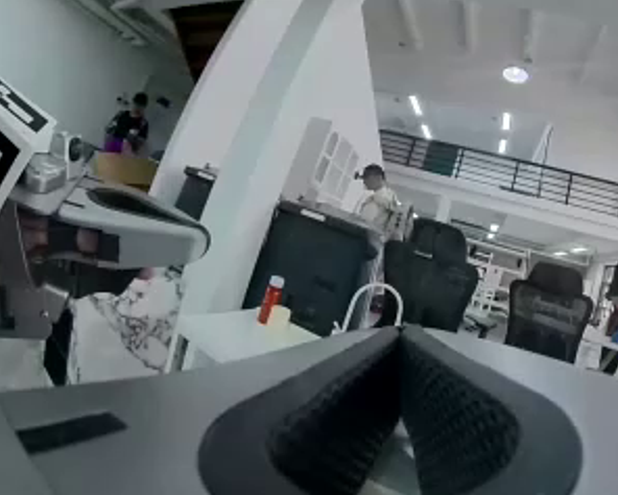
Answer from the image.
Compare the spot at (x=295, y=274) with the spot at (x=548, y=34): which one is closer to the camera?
The spot at (x=295, y=274) is nearer.

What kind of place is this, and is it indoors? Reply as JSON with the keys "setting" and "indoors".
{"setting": "open office or lab workspace", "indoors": true}

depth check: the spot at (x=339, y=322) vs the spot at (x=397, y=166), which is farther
Looks like the spot at (x=397, y=166).

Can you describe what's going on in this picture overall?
This is a tilted view of a bright indoor workspace with white walls, dark office chairs and a railed upper level. Two people are in the background, one at the upper left and one near the middle. Dark gripper fingers fill the bottom of the view, and part of a grey and white machine shows on the left.

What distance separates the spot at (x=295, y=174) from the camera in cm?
Somewhere near 295cm.

